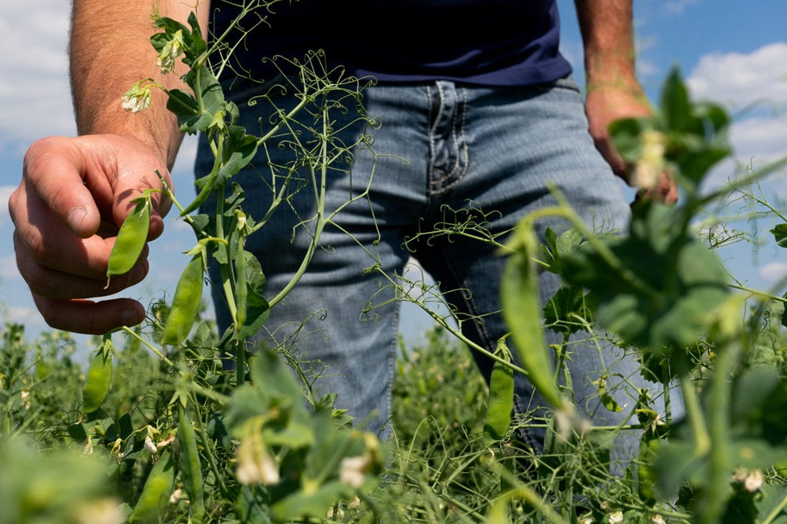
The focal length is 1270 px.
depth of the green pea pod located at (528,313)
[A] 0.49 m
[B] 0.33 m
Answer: A
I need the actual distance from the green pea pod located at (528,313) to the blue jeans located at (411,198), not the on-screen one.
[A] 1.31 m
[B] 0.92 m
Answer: B
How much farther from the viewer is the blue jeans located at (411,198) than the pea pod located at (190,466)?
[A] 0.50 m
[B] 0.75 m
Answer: B
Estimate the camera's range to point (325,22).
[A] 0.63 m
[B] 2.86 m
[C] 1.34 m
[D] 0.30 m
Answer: C
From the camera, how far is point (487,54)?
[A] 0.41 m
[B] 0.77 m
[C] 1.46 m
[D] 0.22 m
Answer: C
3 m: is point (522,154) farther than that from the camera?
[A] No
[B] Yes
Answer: A
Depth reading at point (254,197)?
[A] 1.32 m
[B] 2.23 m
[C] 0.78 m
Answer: A
